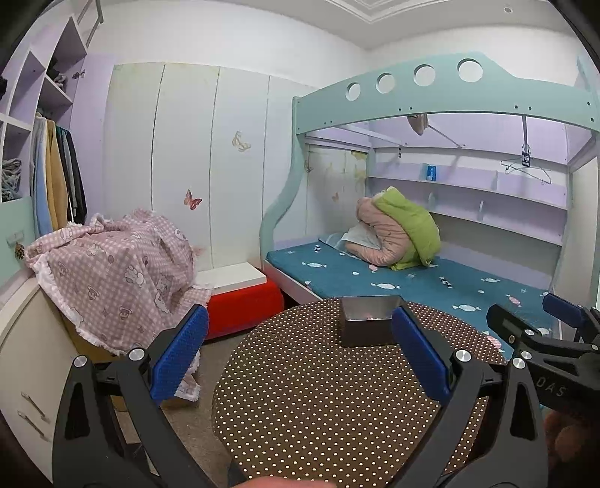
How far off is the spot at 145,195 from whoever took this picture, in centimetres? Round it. 118 cm
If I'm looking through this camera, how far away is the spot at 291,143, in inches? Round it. 66 in
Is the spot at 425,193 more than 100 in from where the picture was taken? No
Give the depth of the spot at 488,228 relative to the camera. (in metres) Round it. 1.31 m
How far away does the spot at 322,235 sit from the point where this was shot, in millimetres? 2048 mm
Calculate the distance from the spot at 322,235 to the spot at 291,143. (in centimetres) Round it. 85 cm
